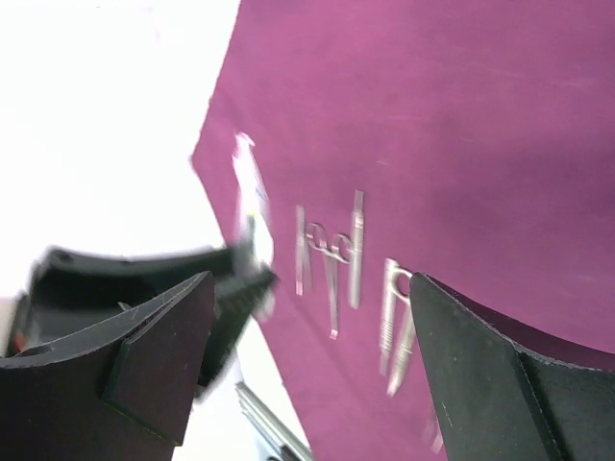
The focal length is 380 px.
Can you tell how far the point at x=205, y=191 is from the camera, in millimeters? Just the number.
613
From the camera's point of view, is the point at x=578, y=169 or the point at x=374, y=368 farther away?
point at x=374, y=368
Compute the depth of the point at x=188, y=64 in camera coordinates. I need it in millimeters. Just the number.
523
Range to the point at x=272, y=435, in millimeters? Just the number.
699
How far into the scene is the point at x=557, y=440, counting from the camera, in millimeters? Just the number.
63
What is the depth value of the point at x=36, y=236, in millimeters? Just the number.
567
